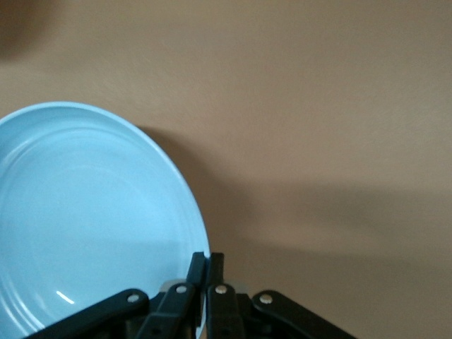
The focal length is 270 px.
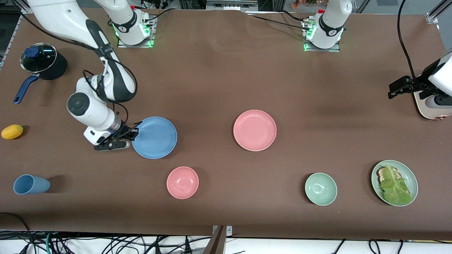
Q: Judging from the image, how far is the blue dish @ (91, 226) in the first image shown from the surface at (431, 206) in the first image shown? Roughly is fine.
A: ~254 millimetres
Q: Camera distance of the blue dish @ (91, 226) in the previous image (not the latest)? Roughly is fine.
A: The blue dish @ (91, 226) in the previous image (not the latest) sits about 184 millimetres away.
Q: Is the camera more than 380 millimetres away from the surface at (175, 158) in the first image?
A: no
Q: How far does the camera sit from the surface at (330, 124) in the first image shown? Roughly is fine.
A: I'd estimate 210 millimetres.
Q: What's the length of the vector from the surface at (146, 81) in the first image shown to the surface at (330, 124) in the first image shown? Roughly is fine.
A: Estimated: 147 millimetres.
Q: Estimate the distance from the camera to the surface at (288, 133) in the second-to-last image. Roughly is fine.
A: It's roughly 212 millimetres from the lens.
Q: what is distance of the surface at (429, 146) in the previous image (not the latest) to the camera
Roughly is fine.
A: I'd estimate 208 millimetres.
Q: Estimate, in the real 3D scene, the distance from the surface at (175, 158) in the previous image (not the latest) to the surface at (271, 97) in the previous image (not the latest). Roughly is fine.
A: ~89 millimetres
